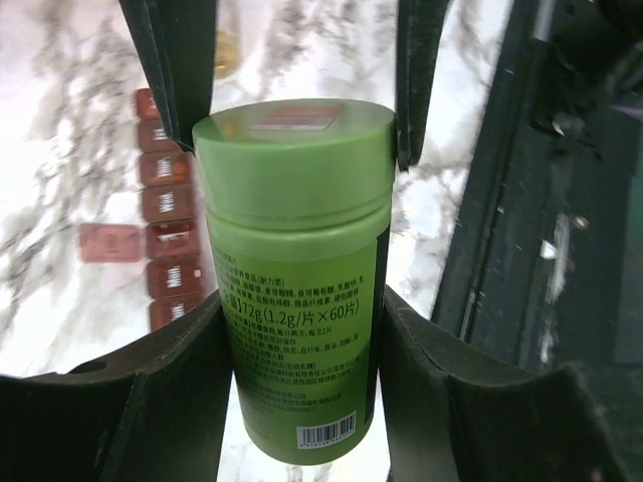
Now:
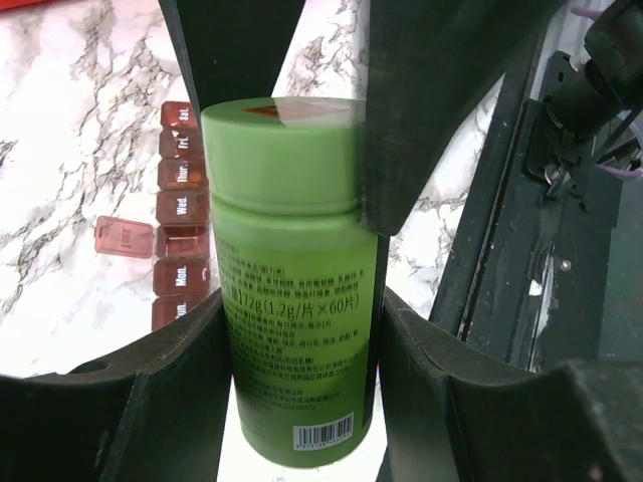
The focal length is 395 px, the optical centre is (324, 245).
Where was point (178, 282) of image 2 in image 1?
[172, 283]
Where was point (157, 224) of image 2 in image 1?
[144, 223]
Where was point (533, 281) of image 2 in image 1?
[546, 242]
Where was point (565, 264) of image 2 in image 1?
[580, 221]
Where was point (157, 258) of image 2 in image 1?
[147, 260]
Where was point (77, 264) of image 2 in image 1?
[69, 273]
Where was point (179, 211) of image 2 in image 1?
[165, 208]
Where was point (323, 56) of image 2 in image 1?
[304, 17]
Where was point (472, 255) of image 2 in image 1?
[480, 221]
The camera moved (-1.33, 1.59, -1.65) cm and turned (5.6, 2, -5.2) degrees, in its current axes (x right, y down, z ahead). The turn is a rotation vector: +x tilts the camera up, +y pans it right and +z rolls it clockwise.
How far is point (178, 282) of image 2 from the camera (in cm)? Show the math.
In image 1: (172, 283)
Lens distortion: small
With the camera's turn undone = (172, 283) rotated by (-5.6, -2, 5.2) degrees = (149, 308)
Shift in x = 149 − 178 = -29 px
Pixels from centre = 149 − 324 = -175 px
Depth = (focal length × move right − pixels from centre × move ahead) / shift = (395 × (-1.33) − (-175) × (-1.65)) / (-29) = (-525.35 − 288.75) / (-29) = -814.1 / (-29) = 28.1 cm
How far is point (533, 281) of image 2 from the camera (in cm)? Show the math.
In image 1: (546, 242)
Lens distortion: small
With the camera's turn undone = (546, 242) rotated by (-5.6, -2, 5.2) degrees = (527, 300)
Shift in y = 300 − 281 = 19 px
Pixels from centre = 300 − 245 = 55 px
Depth = (focal length × move down − pixels from centre × move ahead) / shift = (395 × 1.59 − 55 × (-1.65)) / 19 = (628.05 − (-90.75)) / 19 = 718.8 / 19 = 37.8 cm
